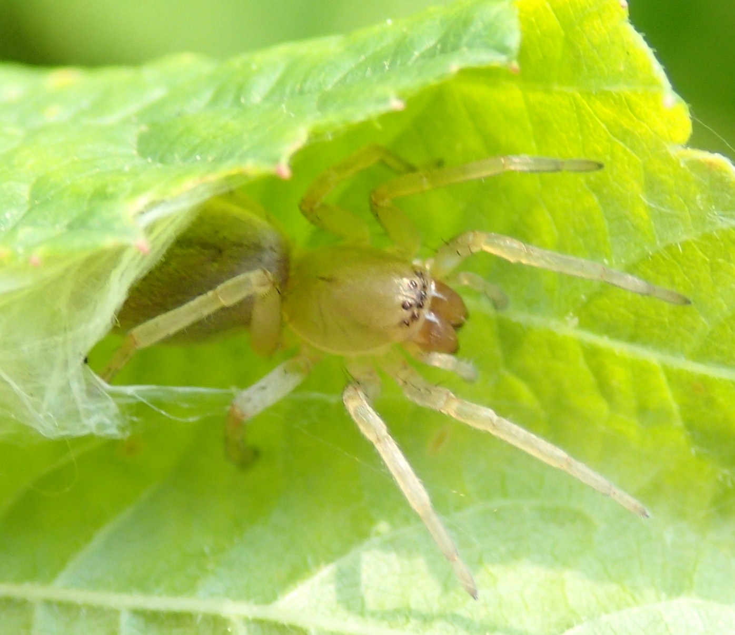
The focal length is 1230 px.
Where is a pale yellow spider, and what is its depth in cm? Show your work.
Location: (354, 309)
Opposite edges: (150, 274), (684, 300)
Size in the image = √((684 − 150)² + (300 − 274)²) = 535 px
True size ≈ 1.3 cm
Depth = focal length × true size / size in the image = 1230 × 1.3 / 535 = 3.0 cm
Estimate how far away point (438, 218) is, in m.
0.03
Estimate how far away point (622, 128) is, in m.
0.03
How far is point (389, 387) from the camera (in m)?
0.03
